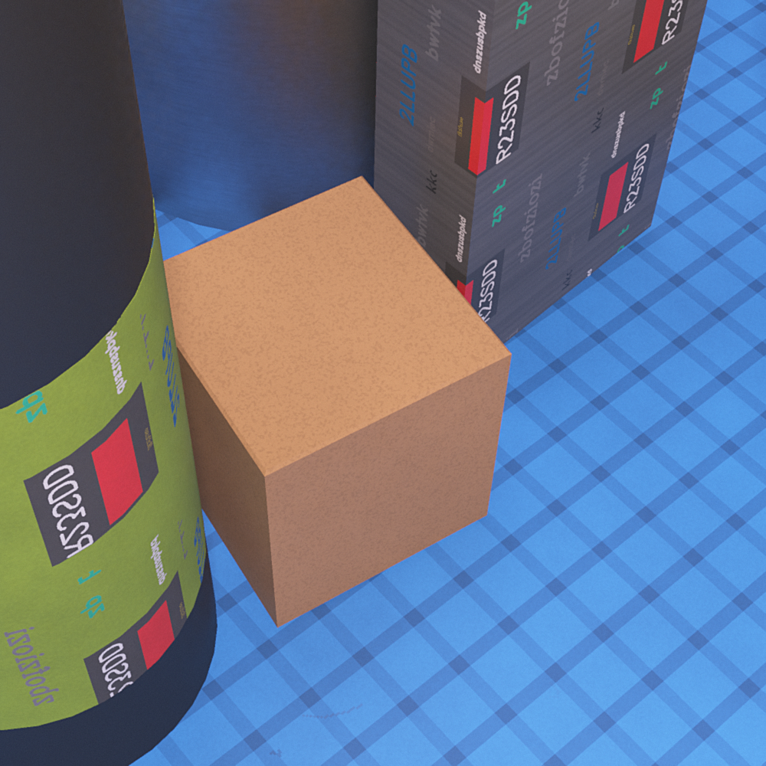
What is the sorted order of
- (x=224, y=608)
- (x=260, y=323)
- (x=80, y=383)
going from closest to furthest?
(x=80, y=383) → (x=260, y=323) → (x=224, y=608)

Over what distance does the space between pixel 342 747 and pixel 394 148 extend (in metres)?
0.16

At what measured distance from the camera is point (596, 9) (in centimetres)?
35.1

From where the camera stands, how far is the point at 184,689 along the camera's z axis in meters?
0.36

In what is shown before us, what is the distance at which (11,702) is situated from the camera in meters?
0.31

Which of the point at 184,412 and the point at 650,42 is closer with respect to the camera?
the point at 184,412

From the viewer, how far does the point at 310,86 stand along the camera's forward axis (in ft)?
1.34

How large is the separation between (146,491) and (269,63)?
163mm

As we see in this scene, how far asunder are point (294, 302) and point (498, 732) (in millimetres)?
121

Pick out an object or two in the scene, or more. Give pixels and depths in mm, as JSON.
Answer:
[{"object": "box", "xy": [332, 395], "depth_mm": 332}]

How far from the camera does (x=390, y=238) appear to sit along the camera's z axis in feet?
1.19

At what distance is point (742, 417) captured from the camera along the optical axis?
424 millimetres

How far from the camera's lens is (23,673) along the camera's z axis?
30.0 cm

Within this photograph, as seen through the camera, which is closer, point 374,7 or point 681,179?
point 374,7

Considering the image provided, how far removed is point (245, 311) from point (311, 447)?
43 mm

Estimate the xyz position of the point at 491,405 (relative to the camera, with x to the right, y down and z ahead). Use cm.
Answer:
(2.7, 0.6, 35.5)

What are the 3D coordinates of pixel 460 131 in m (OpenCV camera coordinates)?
(0.019, -0.062, 0.353)

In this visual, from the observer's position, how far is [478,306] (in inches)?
16.02
